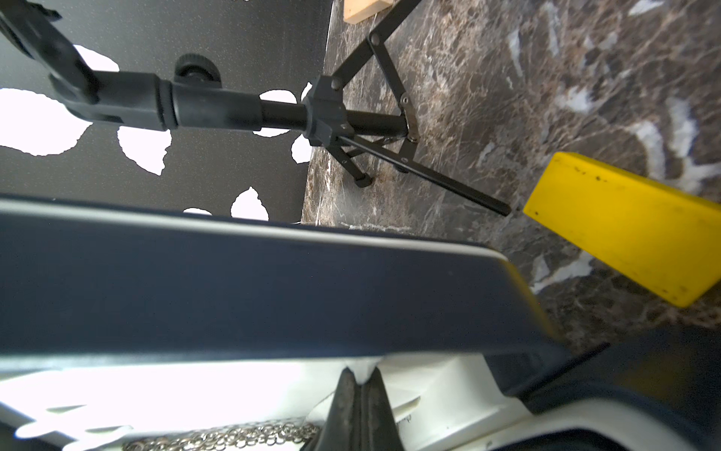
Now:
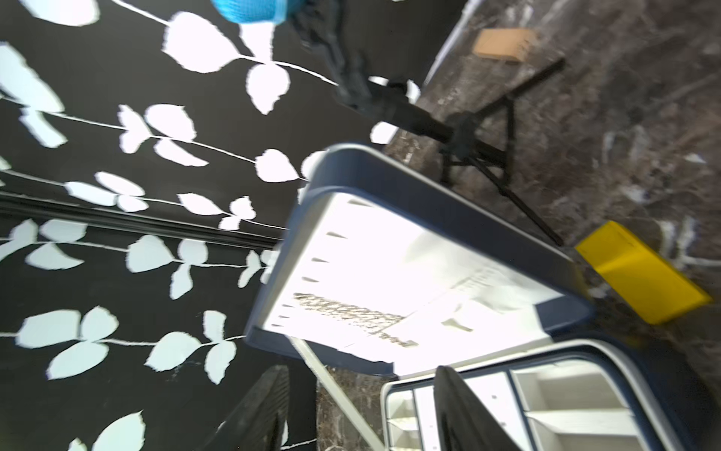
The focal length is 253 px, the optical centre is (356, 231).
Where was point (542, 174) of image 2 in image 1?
[454, 126]
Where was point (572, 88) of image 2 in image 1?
[451, 3]
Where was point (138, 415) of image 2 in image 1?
out of view
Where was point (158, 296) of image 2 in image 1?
hidden
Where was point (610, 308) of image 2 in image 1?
[606, 288]
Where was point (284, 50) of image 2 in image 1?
hidden
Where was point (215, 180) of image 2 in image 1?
hidden
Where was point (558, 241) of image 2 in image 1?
[501, 209]
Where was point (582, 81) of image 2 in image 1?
out of view
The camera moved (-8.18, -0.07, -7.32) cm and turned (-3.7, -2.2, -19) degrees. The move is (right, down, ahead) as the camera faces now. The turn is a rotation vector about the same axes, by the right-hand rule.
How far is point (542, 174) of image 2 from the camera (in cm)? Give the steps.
Same point in image 1: (454, 126)
Lens distortion: small
With the camera's turn undone = (454, 126) rotated by (3.7, 2.2, 19) degrees = (501, 146)
Shift in x = 501 - 542 = -41 px
Pixels from centre = 501 - 356 = 145 px
Depth = (focal length * move right - pixels from centre * move ahead) / shift = (253 * (-8.18) - 145 * (-7.32)) / (-41) = (-2069.54 - (-1061.4)) / (-41) = -1008.14 / (-41) = 24.6 cm
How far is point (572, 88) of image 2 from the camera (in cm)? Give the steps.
Same point in image 1: (451, 3)
Lens distortion: small, but non-square pixels can throw off triangulation
Estimated depth ~ 22.5 cm
